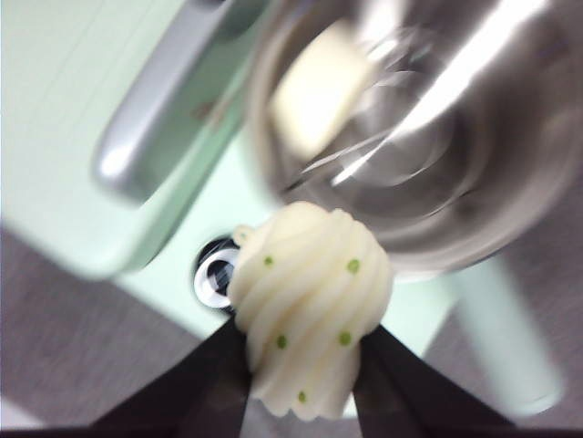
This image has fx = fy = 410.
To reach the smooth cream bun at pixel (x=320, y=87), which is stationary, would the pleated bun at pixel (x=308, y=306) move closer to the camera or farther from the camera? farther
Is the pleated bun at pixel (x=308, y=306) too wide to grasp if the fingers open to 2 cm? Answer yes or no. Yes.
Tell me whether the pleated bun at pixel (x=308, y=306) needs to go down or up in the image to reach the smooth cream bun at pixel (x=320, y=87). up
